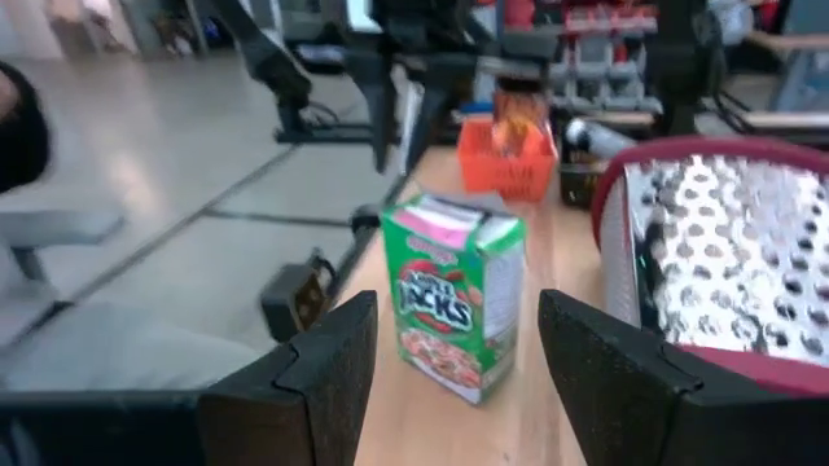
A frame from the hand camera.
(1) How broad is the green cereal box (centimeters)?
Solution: 8.1 centimetres
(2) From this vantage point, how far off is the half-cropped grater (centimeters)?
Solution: 22.7 centimetres
